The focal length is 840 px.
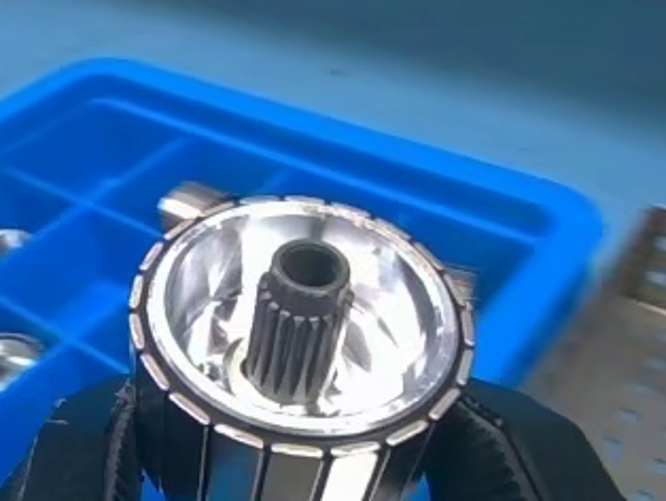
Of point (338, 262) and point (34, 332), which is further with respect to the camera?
point (34, 332)

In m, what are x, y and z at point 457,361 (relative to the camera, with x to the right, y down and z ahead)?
(0.012, 0.012, 0.089)

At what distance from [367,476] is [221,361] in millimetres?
19

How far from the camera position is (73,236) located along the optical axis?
0.308 m

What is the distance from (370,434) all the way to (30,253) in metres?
0.244

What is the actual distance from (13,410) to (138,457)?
171 mm

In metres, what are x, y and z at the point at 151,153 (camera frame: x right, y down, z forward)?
(-0.076, -0.041, 0.349)

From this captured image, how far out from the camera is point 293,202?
10.2cm

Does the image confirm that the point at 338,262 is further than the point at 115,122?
No

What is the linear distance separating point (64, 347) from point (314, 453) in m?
0.191

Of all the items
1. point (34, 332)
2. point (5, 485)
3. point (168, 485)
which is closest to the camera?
point (5, 485)

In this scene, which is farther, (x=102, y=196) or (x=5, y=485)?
(x=102, y=196)

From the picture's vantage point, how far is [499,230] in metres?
0.297

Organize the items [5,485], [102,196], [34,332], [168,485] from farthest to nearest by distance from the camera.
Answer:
[102,196], [34,332], [168,485], [5,485]

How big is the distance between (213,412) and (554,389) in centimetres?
23.8

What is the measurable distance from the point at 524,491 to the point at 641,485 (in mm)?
221

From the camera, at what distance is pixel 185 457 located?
0.084 m

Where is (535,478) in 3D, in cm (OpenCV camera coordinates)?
(1.7, 1.9, 7.4)

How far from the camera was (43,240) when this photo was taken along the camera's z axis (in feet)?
0.981

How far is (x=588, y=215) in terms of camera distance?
0.969 ft

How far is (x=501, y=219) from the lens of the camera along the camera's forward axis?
0.299m

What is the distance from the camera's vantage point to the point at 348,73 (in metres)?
0.501

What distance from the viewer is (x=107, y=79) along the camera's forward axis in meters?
0.352
